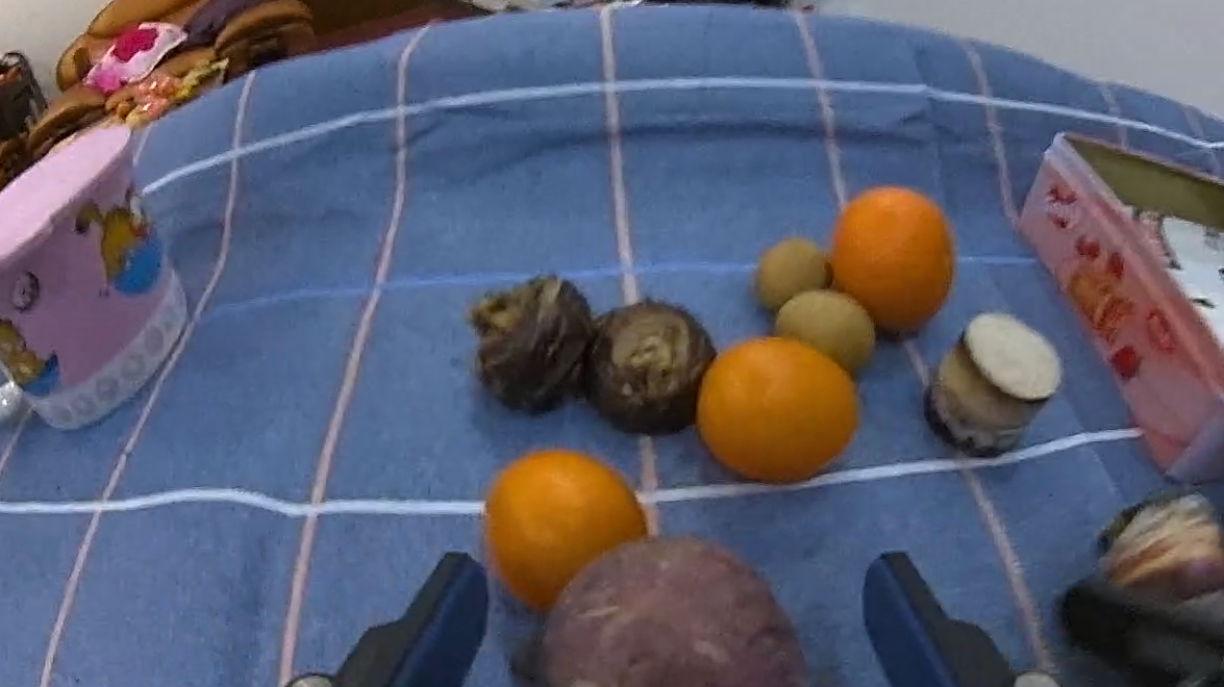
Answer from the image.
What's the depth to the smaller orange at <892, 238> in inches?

7.0 in or so.

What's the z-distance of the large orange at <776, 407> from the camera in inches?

Roughly 5.8 in from the viewpoint.

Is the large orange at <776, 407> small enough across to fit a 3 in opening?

yes

